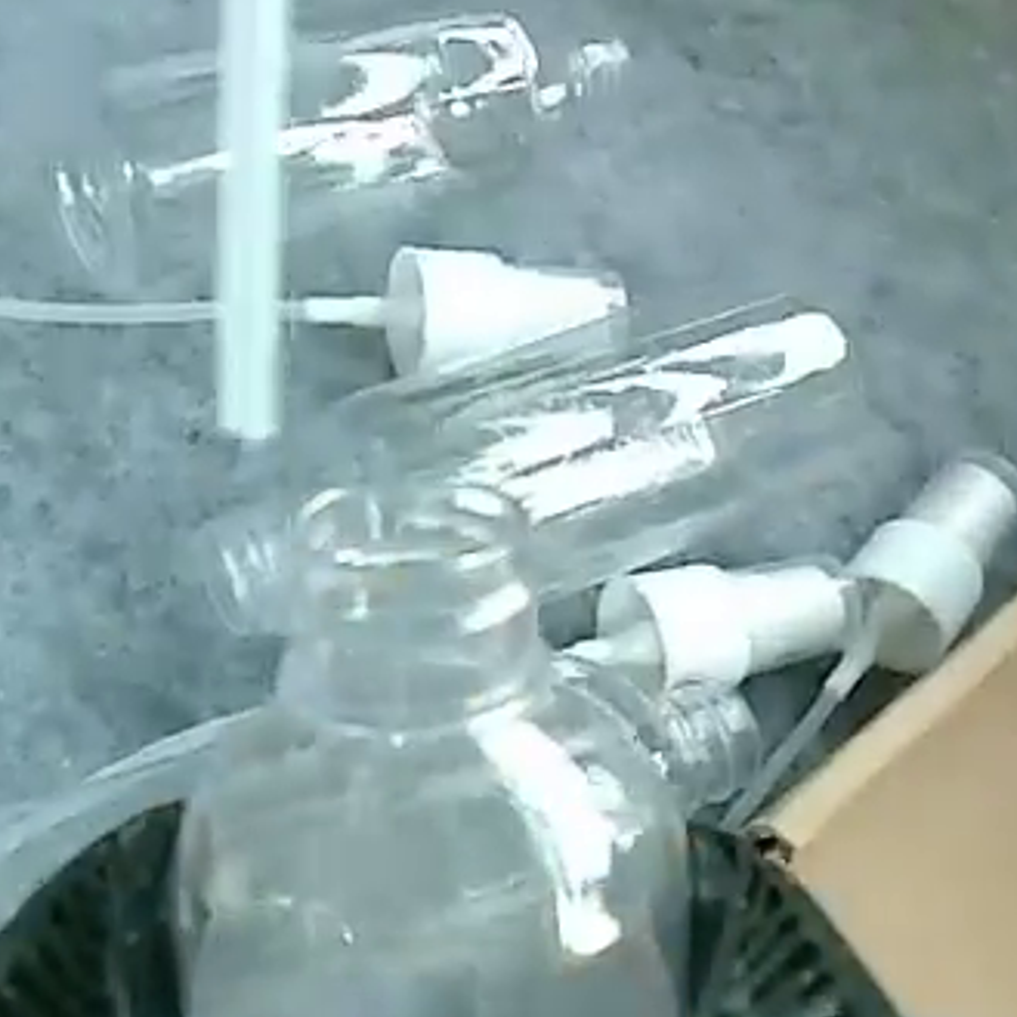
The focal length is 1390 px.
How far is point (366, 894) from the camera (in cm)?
11.3
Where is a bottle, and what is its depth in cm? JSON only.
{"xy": [434, 848], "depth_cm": 11.2}
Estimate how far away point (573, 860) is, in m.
0.114
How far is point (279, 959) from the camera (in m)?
0.115
